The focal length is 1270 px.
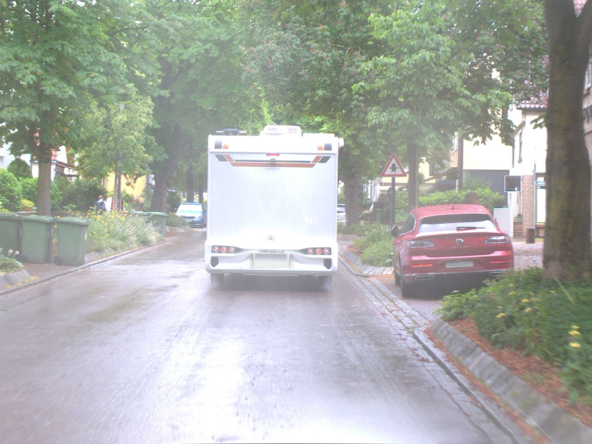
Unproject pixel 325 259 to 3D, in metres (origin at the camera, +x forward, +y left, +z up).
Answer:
(20.81, -0.48, -0.61)

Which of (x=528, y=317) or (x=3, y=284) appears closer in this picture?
(x=528, y=317)

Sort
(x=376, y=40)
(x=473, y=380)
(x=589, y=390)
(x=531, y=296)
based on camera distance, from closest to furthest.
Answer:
(x=589, y=390)
(x=473, y=380)
(x=531, y=296)
(x=376, y=40)

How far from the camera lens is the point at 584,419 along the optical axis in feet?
27.0

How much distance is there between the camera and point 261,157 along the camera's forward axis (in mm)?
20899

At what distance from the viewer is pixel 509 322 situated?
37.2ft

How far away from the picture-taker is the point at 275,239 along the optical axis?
20.9 m

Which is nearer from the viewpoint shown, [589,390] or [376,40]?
[589,390]

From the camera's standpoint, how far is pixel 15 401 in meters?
9.73

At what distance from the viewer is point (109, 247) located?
107 feet

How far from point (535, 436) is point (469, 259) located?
11.3 metres

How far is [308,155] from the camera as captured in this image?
20.9 metres

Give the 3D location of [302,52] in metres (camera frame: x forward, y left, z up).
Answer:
(31.14, -0.16, 4.13)

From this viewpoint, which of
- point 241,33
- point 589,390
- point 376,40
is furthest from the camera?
point 241,33

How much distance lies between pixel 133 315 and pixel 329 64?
15.6 metres

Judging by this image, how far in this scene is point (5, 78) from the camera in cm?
2804

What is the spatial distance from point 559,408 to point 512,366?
228 centimetres

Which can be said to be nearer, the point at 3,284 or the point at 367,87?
the point at 3,284

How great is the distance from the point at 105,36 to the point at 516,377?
20567mm

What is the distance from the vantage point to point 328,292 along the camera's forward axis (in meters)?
21.0

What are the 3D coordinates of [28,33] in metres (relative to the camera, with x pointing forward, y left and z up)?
(29.05, 6.15, 4.31)

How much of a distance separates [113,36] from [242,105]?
1103 inches

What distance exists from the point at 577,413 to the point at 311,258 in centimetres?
1259
